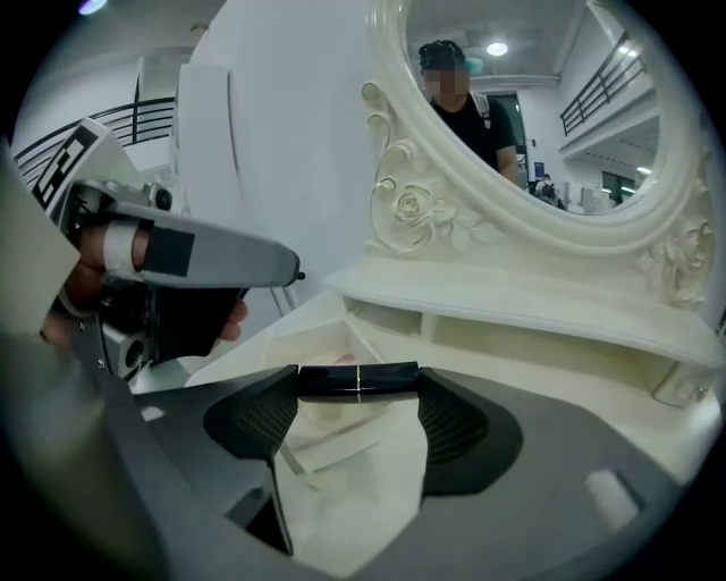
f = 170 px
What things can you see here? A white dressing table with a carved mirror, a gripper holding a shiny black tube, a second handheld gripper device on the left, a small open box, and railings in the background.
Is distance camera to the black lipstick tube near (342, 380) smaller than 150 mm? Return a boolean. true
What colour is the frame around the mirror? Creamy white.
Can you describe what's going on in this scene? A gripper holds a shiny black tube with a thin gold-coloured band in front of an ornate white dressing table. On the left, a hand holds another gripper device, and the mirror reflects a person in a cap and dark top. The room around it is bright, with white walls, ceiling lights and dark railings.
